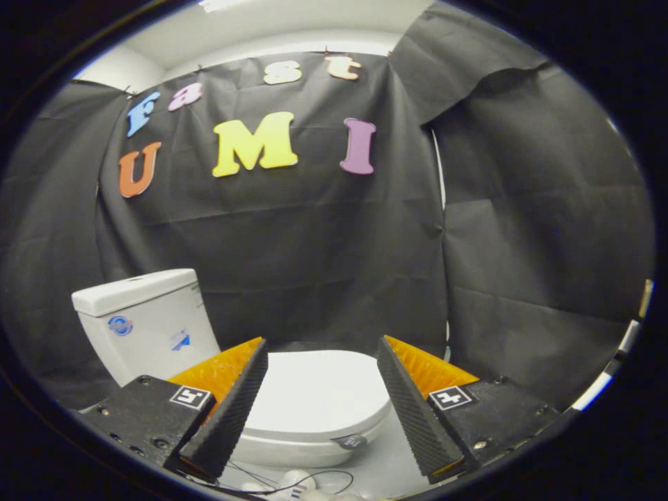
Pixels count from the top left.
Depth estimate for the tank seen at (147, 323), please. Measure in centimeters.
Approx. 30.6 cm.
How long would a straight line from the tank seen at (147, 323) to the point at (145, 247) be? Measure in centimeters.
Approx. 87.9 cm.
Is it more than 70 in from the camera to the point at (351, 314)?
Nope.
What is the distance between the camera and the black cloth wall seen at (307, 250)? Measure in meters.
Approx. 1.002 m.
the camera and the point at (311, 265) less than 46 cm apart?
Nope.
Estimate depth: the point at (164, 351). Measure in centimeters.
Approx. 32.5 cm.
